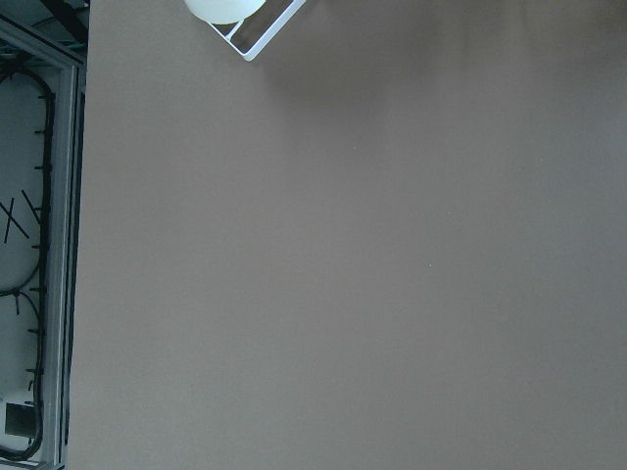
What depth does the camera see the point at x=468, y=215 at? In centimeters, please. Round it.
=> 38cm
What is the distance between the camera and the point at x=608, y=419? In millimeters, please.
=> 360mm
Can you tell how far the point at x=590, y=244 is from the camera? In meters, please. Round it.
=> 0.36m
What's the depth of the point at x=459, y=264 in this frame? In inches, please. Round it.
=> 15in
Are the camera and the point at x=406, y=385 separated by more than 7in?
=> yes
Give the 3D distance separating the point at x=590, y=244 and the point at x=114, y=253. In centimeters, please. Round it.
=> 42cm
